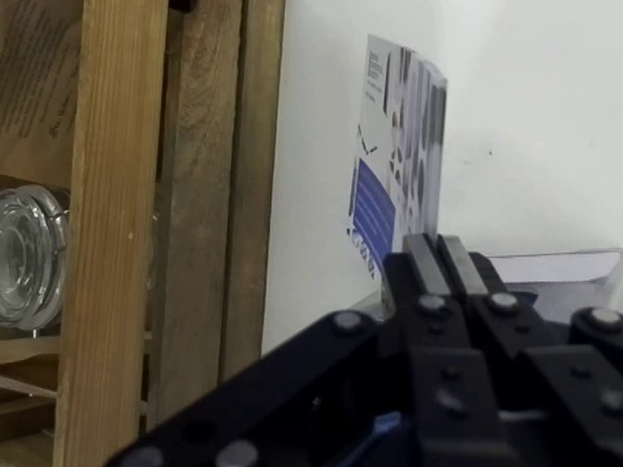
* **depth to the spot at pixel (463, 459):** 7.8 cm
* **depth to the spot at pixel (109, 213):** 29.7 cm
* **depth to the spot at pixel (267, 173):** 39.0 cm
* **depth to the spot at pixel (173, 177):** 32.6 cm
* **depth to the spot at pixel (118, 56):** 29.2 cm
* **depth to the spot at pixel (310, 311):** 37.8 cm
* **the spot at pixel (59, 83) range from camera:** 33.2 cm
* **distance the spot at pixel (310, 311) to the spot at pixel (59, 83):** 20.0 cm
